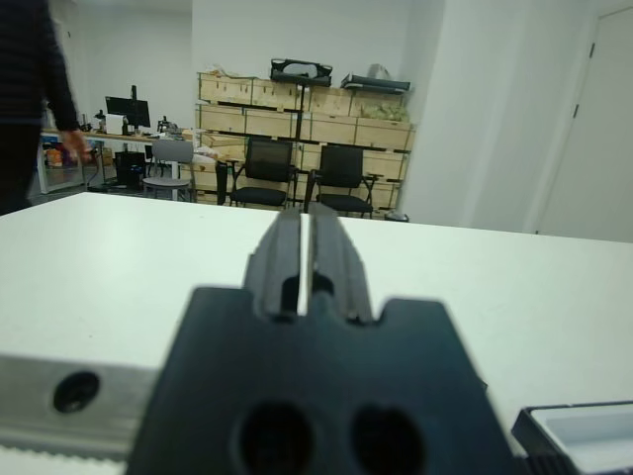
Note to self: check how much farther pixel x=613, y=120 is from the camera than pixel x=75, y=295. Measure in metres.
1.45

camera distance: pixel x=153, y=75 less than pixel x=517, y=369?
no

How far does the camera sit from pixel x=550, y=295, in metres?
0.40

Farther one, pixel x=417, y=113 or pixel x=178, y=20?
pixel x=178, y=20

Report the point-to-point distance between pixel x=417, y=113 and pixel x=178, y=20. Measure in metres.
2.93

